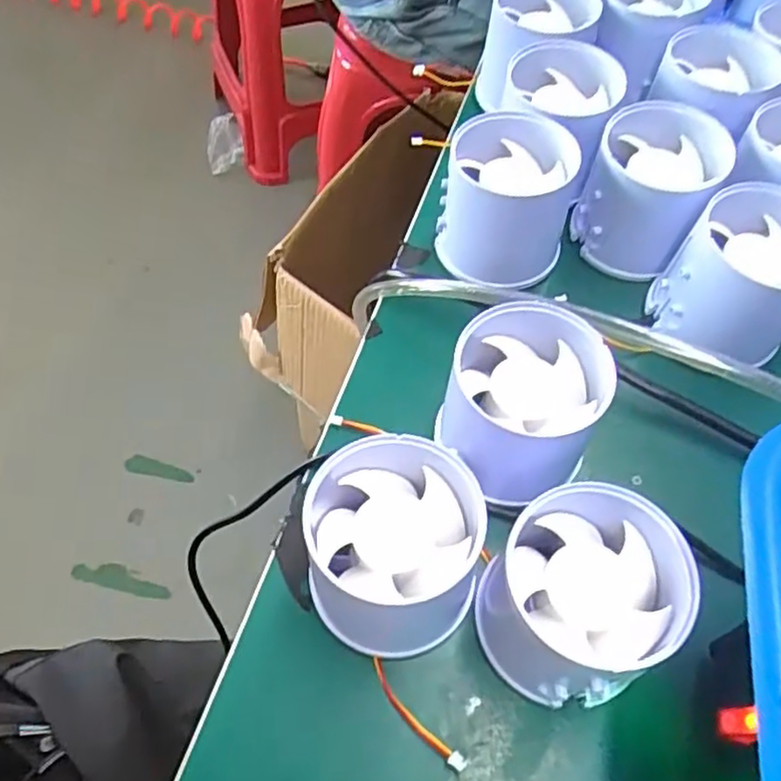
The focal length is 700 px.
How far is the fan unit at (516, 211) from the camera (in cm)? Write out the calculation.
Edge pixels: (509, 111), (509, 288)
True size ≈ 7.6 cm
Size in pixels = 288 - 111 = 177 px
Depth = focal length · true size / size in pixels = 700 · 7.6 / 177 = 30.1 cm
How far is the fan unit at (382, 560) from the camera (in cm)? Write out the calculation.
Edge pixels: (394, 433), (394, 659)
True size ≈ 7.1 cm
Size in pixels = 659 - 433 = 226 px
Depth = focal length · true size / size in pixels = 700 · 7.1 / 226 = 22.0 cm
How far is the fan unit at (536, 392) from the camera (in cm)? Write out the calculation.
Edge pixels: (524, 302), (524, 507)
True size ≈ 7.0 cm
Size in pixels = 507 - 302 = 205 px
Depth = focal length · true size / size in pixels = 700 · 7.0 / 205 = 23.9 cm
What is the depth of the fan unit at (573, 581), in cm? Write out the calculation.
Edge pixels: (475, 598), (701, 598)
True size ≈ 6.8 cm
Size in pixels = 701 - 475 = 226 px
Depth = focal length · true size / size in pixels = 700 · 6.8 / 226 = 21.1 cm
